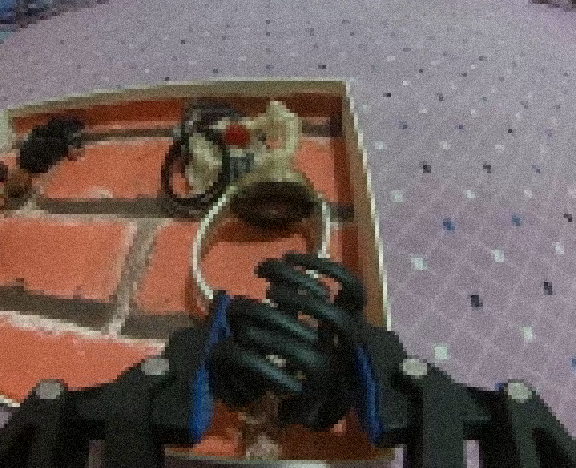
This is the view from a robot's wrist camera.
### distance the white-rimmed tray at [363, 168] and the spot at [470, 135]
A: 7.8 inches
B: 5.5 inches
B

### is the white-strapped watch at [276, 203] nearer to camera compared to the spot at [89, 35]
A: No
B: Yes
B

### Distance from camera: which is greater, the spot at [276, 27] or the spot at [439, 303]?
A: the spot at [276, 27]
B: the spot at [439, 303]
A

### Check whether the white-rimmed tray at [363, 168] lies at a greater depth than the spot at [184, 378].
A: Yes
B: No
A

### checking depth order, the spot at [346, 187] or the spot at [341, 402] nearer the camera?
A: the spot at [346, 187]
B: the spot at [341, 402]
B

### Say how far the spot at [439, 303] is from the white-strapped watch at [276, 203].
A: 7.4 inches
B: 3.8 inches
B

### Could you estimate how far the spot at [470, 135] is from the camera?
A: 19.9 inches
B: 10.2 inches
B

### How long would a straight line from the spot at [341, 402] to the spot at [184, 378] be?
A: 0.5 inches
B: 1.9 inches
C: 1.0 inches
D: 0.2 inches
B

